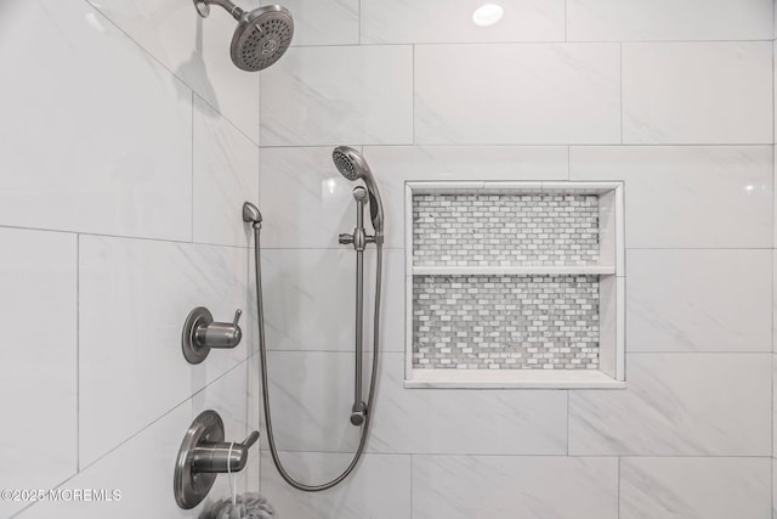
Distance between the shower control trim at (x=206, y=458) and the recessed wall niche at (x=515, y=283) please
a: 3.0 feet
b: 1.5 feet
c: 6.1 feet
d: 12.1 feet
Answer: a
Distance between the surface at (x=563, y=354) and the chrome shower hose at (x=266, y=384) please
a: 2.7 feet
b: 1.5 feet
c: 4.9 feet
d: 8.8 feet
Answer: a
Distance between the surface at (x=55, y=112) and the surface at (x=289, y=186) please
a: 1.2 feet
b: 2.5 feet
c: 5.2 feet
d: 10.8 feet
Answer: b
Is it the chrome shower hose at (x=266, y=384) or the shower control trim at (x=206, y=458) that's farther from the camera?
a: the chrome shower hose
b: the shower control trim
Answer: a
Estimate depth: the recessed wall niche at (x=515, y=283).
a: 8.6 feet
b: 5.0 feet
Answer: b
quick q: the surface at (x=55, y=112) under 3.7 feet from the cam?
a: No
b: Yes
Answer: b
